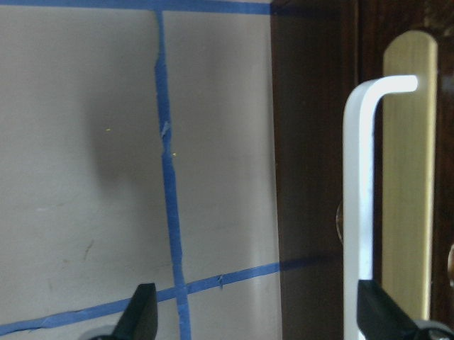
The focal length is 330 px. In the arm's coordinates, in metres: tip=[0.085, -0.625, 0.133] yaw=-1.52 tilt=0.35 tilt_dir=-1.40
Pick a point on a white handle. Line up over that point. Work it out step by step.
White handle: pixel (364, 97)
Spot straight below the gripper: (191, 225)
Gap right in the image ≈ 0.056 m
Gap up in the image ≈ 0.092 m
Image right, in the arm's axes = (cos(yaw), sin(yaw)) = (cos(-1.52), sin(-1.52)) = (0.051, -0.999)
Image up, in the arm's axes = (-sin(yaw), cos(yaw)) = (0.999, 0.051)
Move = gap right × image right + gap up × image up = 0.056 × (0.051, -0.999) + 0.092 × (0.999, 0.051) = (0.095, -0.051) m
New position = tip + move = (0.085, -0.625) + (0.095, -0.051) = (0.180, -0.676) m
Length of the move = √(0.095² + (-0.051)²) = 0.108 m
Lined up to begin with (within 0.02 m)? 0.108 ≥ 0.02, so no
